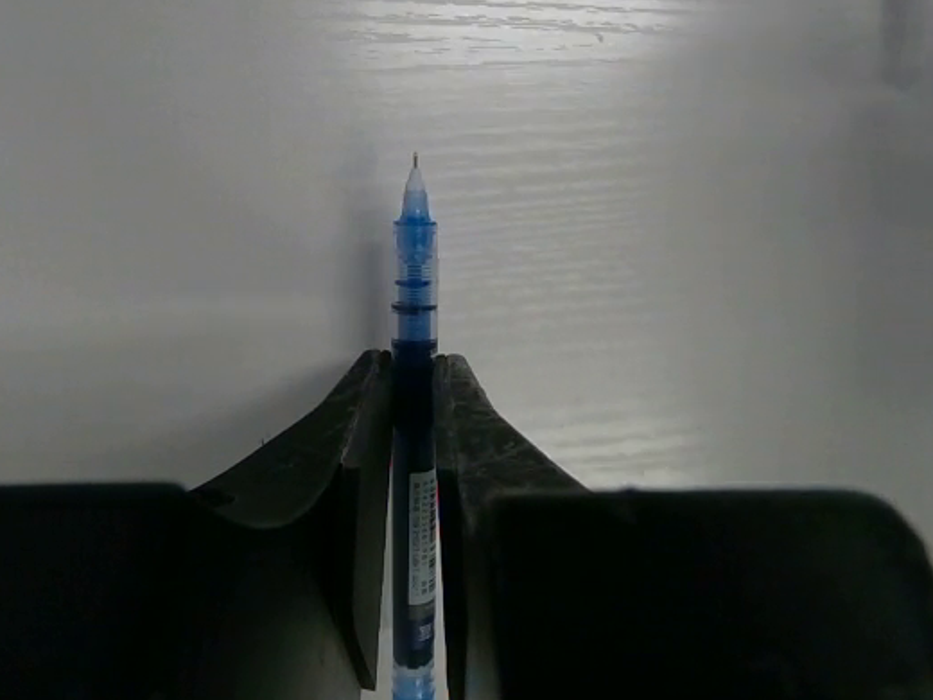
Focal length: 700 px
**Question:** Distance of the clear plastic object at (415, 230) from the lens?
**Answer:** approx. 0.143 meters

